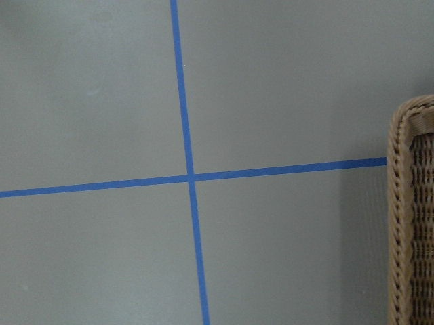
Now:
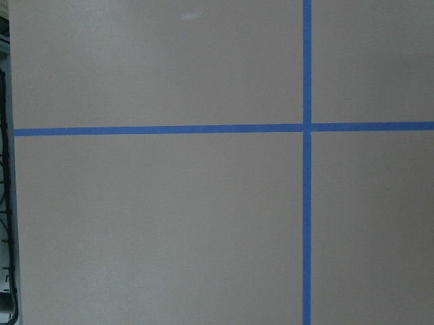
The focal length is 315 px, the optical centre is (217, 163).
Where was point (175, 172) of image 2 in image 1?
[69, 223]
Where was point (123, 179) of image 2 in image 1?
[32, 230]
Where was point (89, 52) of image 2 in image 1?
[5, 128]
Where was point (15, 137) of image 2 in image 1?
out of view
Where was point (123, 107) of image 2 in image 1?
[30, 170]
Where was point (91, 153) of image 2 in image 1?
[9, 208]
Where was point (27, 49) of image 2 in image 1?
out of view
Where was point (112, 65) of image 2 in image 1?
[20, 137]
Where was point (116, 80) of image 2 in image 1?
[24, 148]
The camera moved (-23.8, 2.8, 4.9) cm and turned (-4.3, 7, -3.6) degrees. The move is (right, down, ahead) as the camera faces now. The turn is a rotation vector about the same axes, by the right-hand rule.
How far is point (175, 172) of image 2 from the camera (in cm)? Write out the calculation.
Same point in image 1: (69, 223)
Lens distortion: small
Without the rotation = (69, 223) rotated by (4.3, -7, 3.6) degrees = (18, 191)
Shift in x = 18 - 175 = -157 px
Pixels from centre = 18 - 217 = -199 px
Depth = (focal length * move right - pixels from centre * move ahead) / shift = (315 * (-23.8) - (-199) * 4.9) / (-157) = (-7497 - (-975.1)) / (-157) = -6521.9 / (-157) = 41.5 cm
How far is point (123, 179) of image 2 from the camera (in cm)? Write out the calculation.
Same point in image 1: (32, 230)
Lens distortion: small
Without the rotation = (32, 230) rotated by (4.3, -7, 3.6) degrees = (-25, 196)
Shift in x = -25 - 123 = -148 px
Pixels from centre = -25 - 217 = -242 px
Depth = (focal length * move right - pixels from centre * move ahead) / shift = (315 * (-23.8) - (-242) * 4.9) / (-148) = (-7497 - (-1185.8)) / (-148) = -6311.2 / (-148) = 42.6 cm
